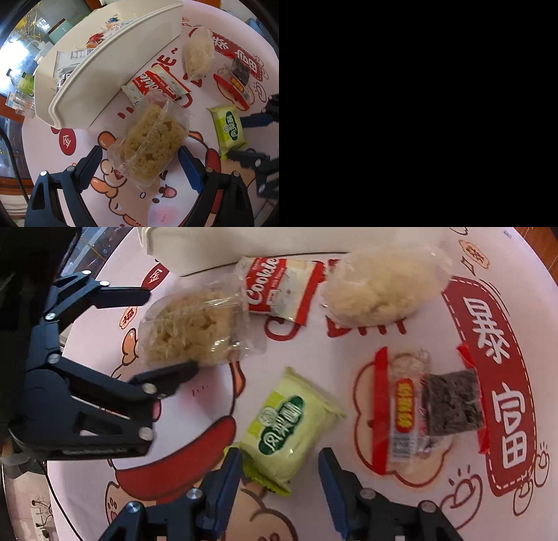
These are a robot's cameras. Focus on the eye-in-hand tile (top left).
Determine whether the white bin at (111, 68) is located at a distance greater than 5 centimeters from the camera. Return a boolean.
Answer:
true
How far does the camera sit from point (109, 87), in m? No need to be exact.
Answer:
0.14 meters
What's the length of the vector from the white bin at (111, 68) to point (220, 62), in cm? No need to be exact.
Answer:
19 centimeters
